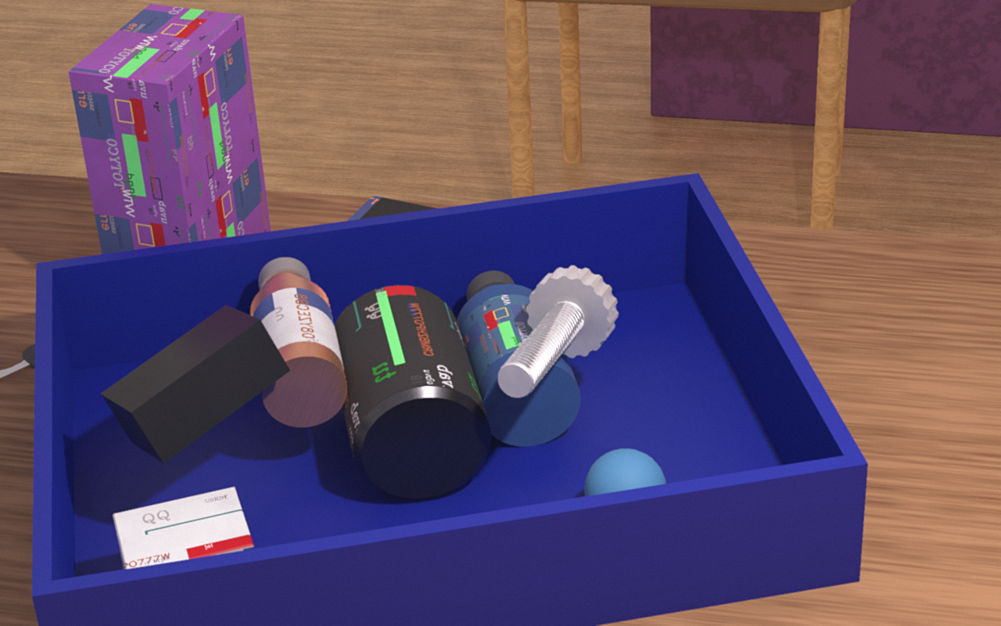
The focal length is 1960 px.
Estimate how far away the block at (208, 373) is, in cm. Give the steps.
Actual size ≈ 9.0 cm
Endpoints: (125, 432), (267, 332)
Apparent size = √((267 − 125)² + (432 − 332)²) = 174 px
Depth = focal length × actual size / apparent size = 1960 × 9.0 / 174 = 101.4 cm
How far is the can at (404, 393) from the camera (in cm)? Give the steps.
Actual size ≈ 7.2 cm
Endpoints: (344, 410), (473, 374)
Apparent size = √((473 − 344)² + (410 − 374)²) = 134 px
Depth = focal length × actual size / apparent size = 1960 × 7.2 / 134 = 105.3 cm
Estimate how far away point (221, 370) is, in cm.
100.2
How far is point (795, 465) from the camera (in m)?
0.949
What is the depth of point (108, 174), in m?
1.167
